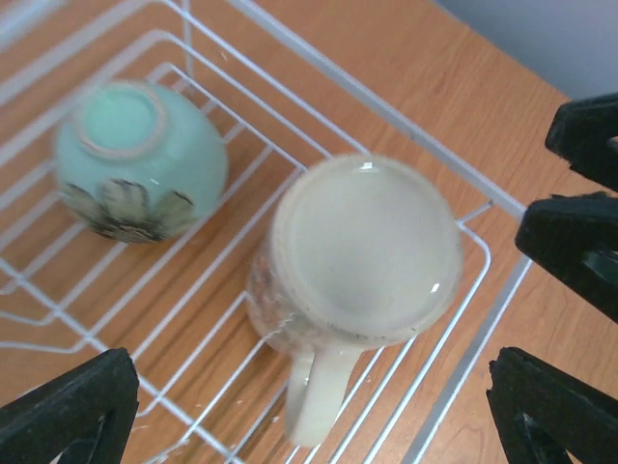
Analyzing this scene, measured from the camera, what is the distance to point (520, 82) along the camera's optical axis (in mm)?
404

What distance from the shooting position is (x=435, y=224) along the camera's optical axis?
0.489ft

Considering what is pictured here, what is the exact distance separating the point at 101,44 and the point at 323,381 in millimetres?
353

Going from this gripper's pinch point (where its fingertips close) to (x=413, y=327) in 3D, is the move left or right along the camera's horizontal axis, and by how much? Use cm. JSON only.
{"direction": "right", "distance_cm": 3.8}

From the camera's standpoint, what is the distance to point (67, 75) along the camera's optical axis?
1.078ft

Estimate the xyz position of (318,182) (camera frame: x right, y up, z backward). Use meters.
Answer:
(0.005, 0.020, -0.148)

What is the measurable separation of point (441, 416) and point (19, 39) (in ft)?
1.56

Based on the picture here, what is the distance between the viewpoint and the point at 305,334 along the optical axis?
0.16 meters

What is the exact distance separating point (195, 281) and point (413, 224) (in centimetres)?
19.9

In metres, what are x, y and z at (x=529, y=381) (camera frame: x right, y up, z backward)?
(0.046, -0.030, -0.077)

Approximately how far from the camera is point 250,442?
269mm

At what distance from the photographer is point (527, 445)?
7.9 cm

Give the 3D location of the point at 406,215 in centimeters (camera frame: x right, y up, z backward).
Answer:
(4.0, 0.7, -15.0)

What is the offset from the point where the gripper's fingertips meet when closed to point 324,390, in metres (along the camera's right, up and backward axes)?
(0.007, -0.038, -0.079)

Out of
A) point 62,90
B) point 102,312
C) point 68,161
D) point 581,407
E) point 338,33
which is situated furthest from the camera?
point 338,33

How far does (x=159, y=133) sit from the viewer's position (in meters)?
0.24

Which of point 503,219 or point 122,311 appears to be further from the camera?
point 503,219

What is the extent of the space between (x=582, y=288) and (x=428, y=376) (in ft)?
0.76

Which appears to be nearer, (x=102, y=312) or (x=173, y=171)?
(x=173, y=171)

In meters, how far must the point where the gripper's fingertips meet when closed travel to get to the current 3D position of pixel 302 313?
0.04

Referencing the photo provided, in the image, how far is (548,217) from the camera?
0.290ft

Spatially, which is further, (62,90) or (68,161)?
(62,90)

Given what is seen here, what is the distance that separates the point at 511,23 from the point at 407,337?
456 mm

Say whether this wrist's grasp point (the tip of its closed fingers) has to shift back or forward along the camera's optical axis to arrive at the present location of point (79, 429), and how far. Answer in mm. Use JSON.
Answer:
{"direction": "back", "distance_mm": 22}

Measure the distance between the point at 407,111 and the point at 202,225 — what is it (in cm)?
22.4

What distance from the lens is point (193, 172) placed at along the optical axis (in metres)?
0.26

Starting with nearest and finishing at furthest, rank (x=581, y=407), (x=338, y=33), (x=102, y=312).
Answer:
1. (x=581, y=407)
2. (x=102, y=312)
3. (x=338, y=33)
